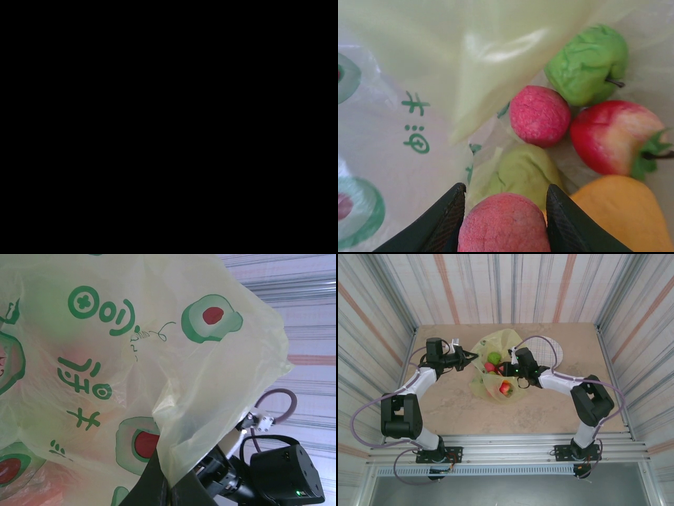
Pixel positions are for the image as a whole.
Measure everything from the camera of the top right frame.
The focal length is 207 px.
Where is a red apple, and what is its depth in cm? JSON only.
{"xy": [611, 136], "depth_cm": 14.4}
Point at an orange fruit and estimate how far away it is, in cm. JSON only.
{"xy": [616, 209], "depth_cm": 11.6}
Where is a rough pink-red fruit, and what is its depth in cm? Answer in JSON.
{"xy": [503, 223], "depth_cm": 7.7}
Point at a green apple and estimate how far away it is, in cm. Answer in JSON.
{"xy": [587, 63], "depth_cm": 15.8}
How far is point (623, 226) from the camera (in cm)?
11.1
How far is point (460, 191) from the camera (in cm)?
8.5
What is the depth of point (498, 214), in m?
0.080
